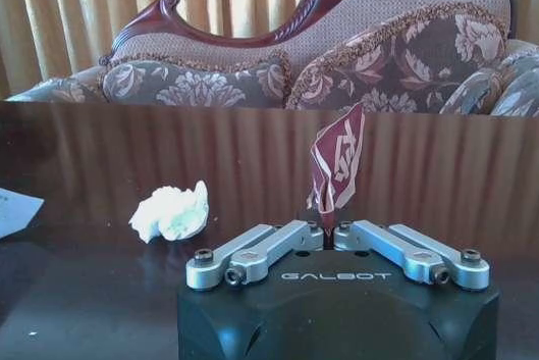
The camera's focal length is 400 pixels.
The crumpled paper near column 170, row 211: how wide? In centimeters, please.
Approximately 4.7 centimeters.
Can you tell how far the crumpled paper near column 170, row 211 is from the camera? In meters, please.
The camera is 0.243 meters from the crumpled paper near column 170, row 211.
